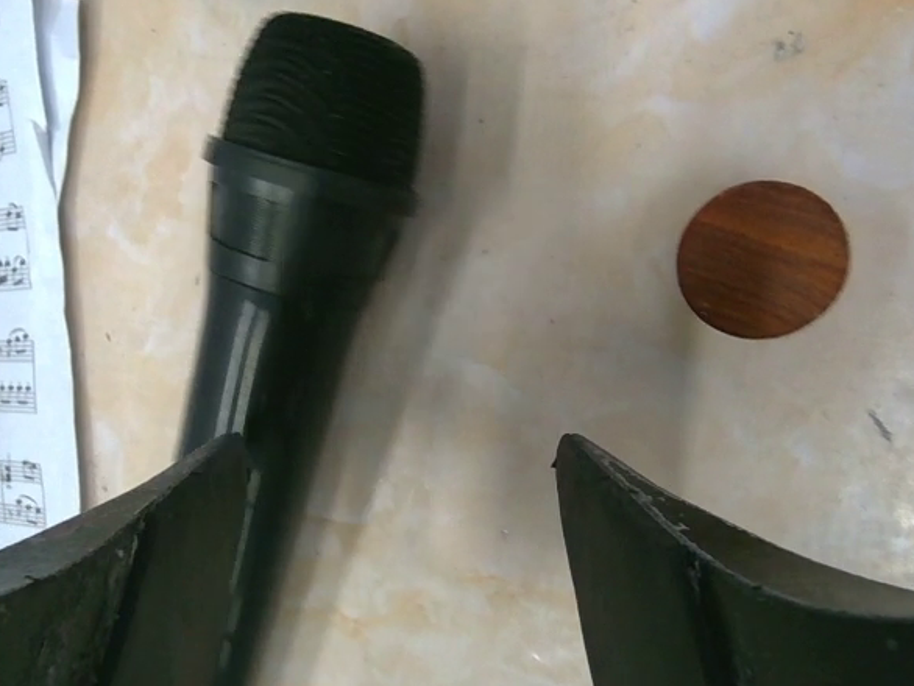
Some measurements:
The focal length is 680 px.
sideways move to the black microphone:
Left 19 mm.
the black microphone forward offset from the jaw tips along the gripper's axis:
44 mm.
